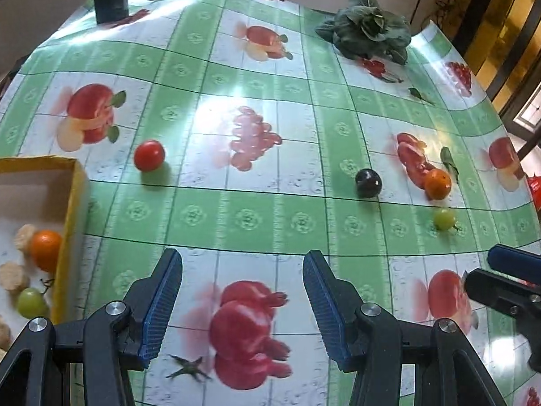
### Not the pixel distance, the real one: how far is the green grape at x=444, y=219 from the loose green stem at x=189, y=368 (cm)? Answer in JSON.
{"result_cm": 28.3}

### How wide is the red tomato at x=150, y=154, for grasping purposes (cm)? Answer in JSON.
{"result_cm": 3.4}

### Tell me the distance from the camera to the red tomato at x=150, y=154. Use cm. Answer in JSON.
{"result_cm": 24.8}

### depth of the dark plum at x=368, y=181
Use cm. Answer in JSON.
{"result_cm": 24.8}

### Please tell me the depth of the yellow-rimmed tray at x=74, y=185 as seen from the camera. Use cm. Answer in JSON.
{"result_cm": 19.9}

